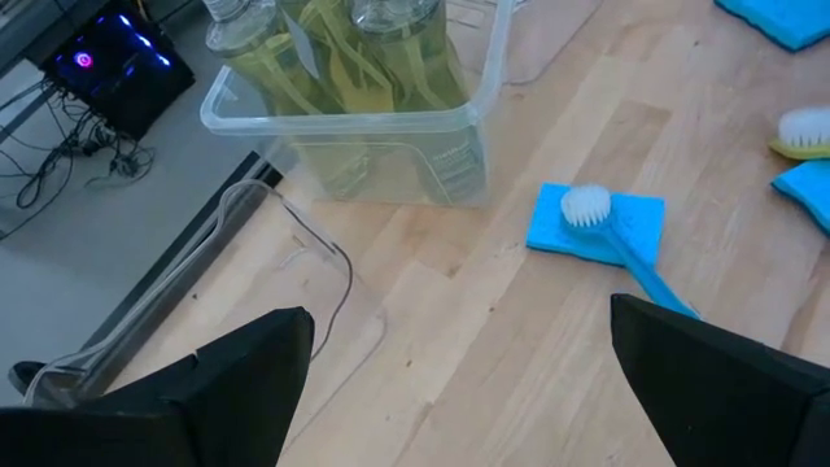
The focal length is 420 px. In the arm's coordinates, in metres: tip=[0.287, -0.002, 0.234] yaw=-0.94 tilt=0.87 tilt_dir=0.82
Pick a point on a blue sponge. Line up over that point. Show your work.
Blue sponge: at (638, 214)
Going straight down, the gripper lands at: (501, 413)
Gap right in the image ≈ 0.127 m
Gap up in the image ≈ 0.146 m
Image right, in the arm's axes = (cos(yaw), sin(yaw)) = (cos(-0.94), sin(-0.94)) = (0.590, -0.808)
Image up, in the arm's axes = (-sin(yaw), cos(yaw)) = (0.808, 0.590)
Move = gap right × image right + gap up × image up = 0.127 × (0.590, -0.808) + 0.146 × (0.808, 0.590) = (0.193, -0.016) m
Goal = tip + move = (0.287, -0.002) + (0.193, -0.016) = (0.480, -0.018) m
Length of the move = √(0.193² + (-0.016)²) = 0.194 m
Lined up to begin with (within 0.02 m)? 0.194 ≥ 0.02, so no
